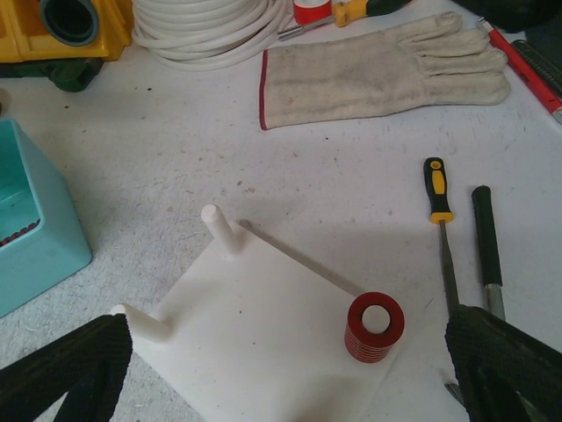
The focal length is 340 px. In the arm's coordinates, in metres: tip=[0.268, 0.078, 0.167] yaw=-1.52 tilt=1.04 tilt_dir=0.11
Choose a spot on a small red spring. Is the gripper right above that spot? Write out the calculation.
Small red spring: pixel (373, 328)
Going straight down, the gripper lands at: (308, 385)
Offset right in the picture ≈ 0.039 m
Offset up in the picture ≈ 0.021 m
Picture right, in the arm's axes = (cos(yaw), sin(yaw)) = (cos(-1.52), sin(-1.52)) = (0.051, -0.999)
Picture up, in the arm's axes = (-sin(yaw), cos(yaw)) = (0.999, 0.051)
Move = offset right × picture right + offset up × picture up = 0.039 × (0.051, -0.999) + 0.021 × (0.999, 0.051) = (0.023, -0.038) m
Goal = tip + move = (0.268, 0.078) + (0.023, -0.038) = (0.291, 0.040) m
Length of the move = √(0.023² + (-0.038)²) = 0.044 m
Lined up (within 0.02 m)? 0.044 ≥ 0.02, so no
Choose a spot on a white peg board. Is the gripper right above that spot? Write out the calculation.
White peg board: pixel (264, 334)
Going straight down, the gripper lands at: (308, 385)
Offset right in the picture ≈ -0.029 m
Offset up in the picture ≈ 0.033 m
Picture right, in the arm's axes = (cos(yaw), sin(yaw)) = (cos(-1.52), sin(-1.52)) = (0.051, -0.999)
Picture up, in the arm's axes = (-sin(yaw), cos(yaw)) = (0.999, 0.051)
Move = offset right × picture right + offset up × picture up = -0.029 × (0.051, -0.999) + 0.033 × (0.999, 0.051) = (0.031, 0.031) m
Goal = tip + move = (0.268, 0.078) + (0.031, 0.031) = (0.299, 0.109) m
Length of the move = √(0.031² + 0.031²) = 0.044 m
Lined up (within 0.02 m)? 0.044 ≥ 0.02, so no
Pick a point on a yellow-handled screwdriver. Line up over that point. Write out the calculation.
Yellow-handled screwdriver: pixel (439, 212)
Going straight down, the gripper lands at: (308, 385)
Offset right in the picture ≈ 0.109 m
Offset up in the picture ≈ 0.122 m
Picture right, in the arm's axes = (cos(yaw), sin(yaw)) = (cos(-1.52), sin(-1.52)) = (0.051, -0.999)
Picture up, in the arm's axes = (-sin(yaw), cos(yaw)) = (0.999, 0.051)
Move = offset right × picture right + offset up × picture up = 0.109 × (0.051, -0.999) + 0.122 × (0.999, 0.051) = (0.127, -0.103) m
Goal = tip + move = (0.268, 0.078) + (0.127, -0.103) = (0.395, -0.025) m
Length of the move = √(0.127² + (-0.103)²) = 0.164 m
Lined up already (within 0.02 m)? 0.164 ≥ 0.02, so no
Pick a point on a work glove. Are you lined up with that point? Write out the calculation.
Work glove: pixel (386, 66)
Going straight down, the gripper lands at: (308, 385)
Offset right in the picture ≈ 0.095 m
Offset up in the picture ≈ 0.296 m
Picture right, in the arm's axes = (cos(yaw), sin(yaw)) = (cos(-1.52), sin(-1.52)) = (0.051, -0.999)
Picture up, in the arm's axes = (-sin(yaw), cos(yaw)) = (0.999, 0.051)
Move = offset right × picture right + offset up × picture up = 0.095 × (0.051, -0.999) + 0.296 × (0.999, 0.051) = (0.301, -0.080) m
Goal = tip + move = (0.268, 0.078) + (0.301, -0.080) = (0.569, -0.002) m
Length of the move = √(0.301² + (-0.080)²) = 0.311 m
Lined up (within 0.02 m)? 0.311 ≥ 0.02, so no
